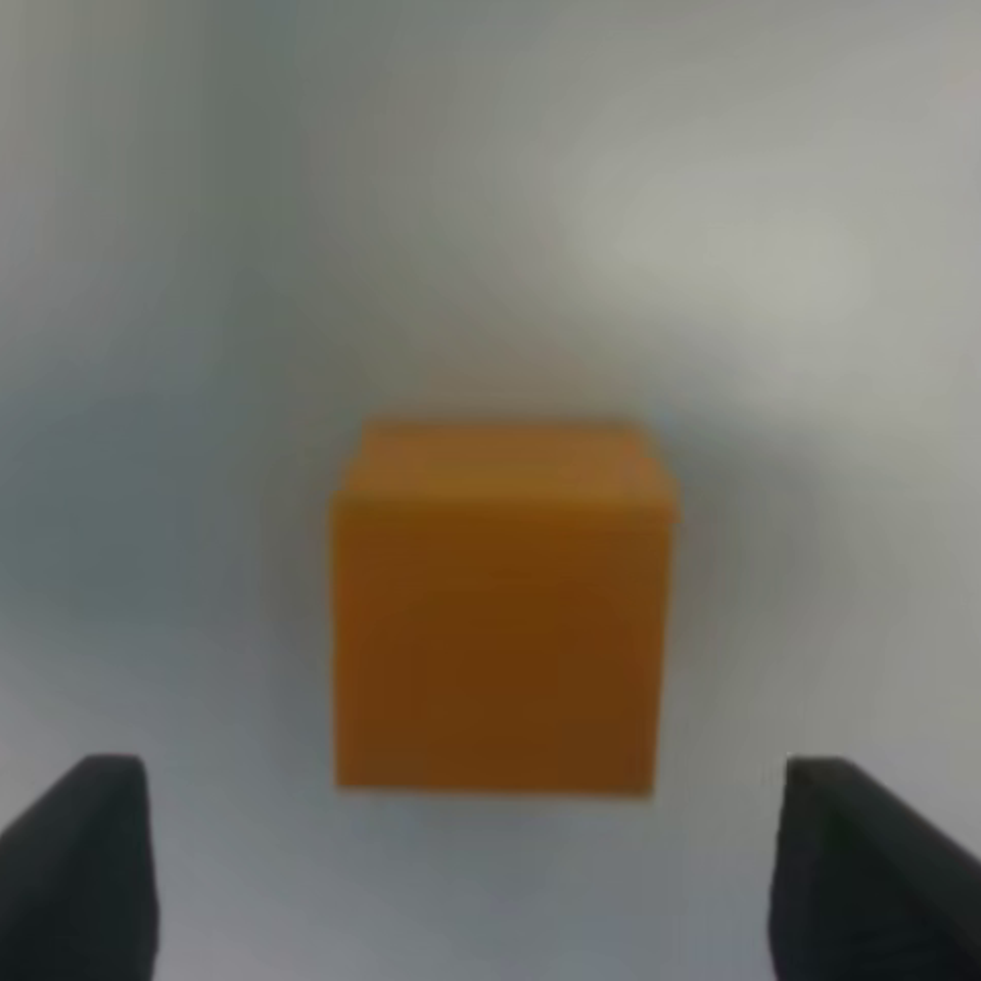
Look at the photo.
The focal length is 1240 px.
Q: For pointing straight at the orange block at <501, 550>, is the needed shift up or down in the camera frame? Tell me briefly.
A: Up.
Q: Quick one: depth of the orange block at <501, 550> (centimetres)? A rough figure will do. Tell me briefly.
A: Close to 14 cm.
